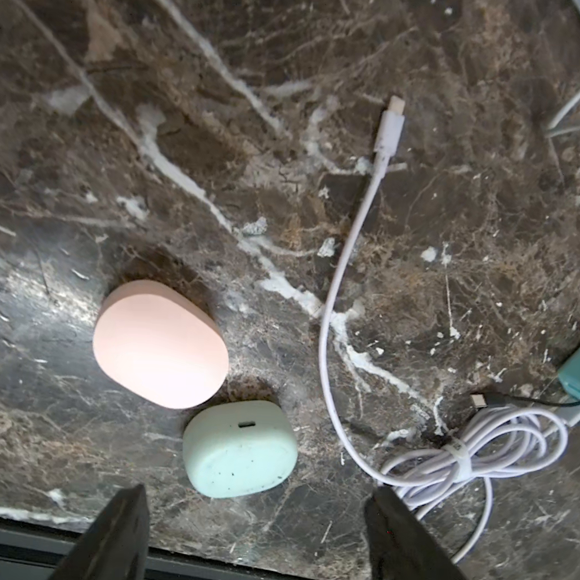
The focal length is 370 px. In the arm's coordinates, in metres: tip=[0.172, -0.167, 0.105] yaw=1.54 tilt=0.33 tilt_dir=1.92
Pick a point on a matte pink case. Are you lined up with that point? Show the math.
Matte pink case: at (160, 345)
Where the gripper would land: (201, 363)
Error right in the image ≈ -0.016 m
Error up in the image ≈ 0.011 m
Image right, in the arm's axes = (cos(yaw), sin(yaw)) = (cos(1.54), sin(1.54)) = (0.031, 1.000)
Image up, in the arm's axes = (-sin(yaw), cos(yaw)) = (-1.000, 0.031)
Move = error right × image right + error up × image up = -0.016 × (0.031, 1.000) + 0.011 × (-1.000, 0.031) = (-0.011, -0.016) m
Target = tip + move = (0.172, -0.167) + (-0.011, -0.016) = (0.161, -0.183) m
Distance to move = √((-0.011)² + (-0.016)²) = 0.019 m
Lined up (within 0.02 m)? 0.019 < 0.02, so yes
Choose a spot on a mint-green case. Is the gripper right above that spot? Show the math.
Mint-green case: at (239, 448)
Where the gripper would land: (201, 363)
Error right in the image ≈ 0.015 m
Error up in the image ≈ -0.045 m
Image right, in the arm's axes = (cos(yaw), sin(yaw)) = (cos(1.54), sin(1.54)) = (0.031, 1.000)
Image up, in the arm's axes = (-sin(yaw), cos(yaw)) = (-1.000, 0.031)
Move = error right × image right + error up × image up = 0.015 × (0.031, 1.000) + (-0.045) × (-1.000, 0.031) = (0.045, 0.014) m
Target = tip + move = (0.172, -0.167) + (0.045, 0.014) = (0.217, -0.153) m
Distance to move = √(0.045² + 0.014²) = 0.047 m
Lined up (within 0.02 m)? 0.047 ≥ 0.02, so no
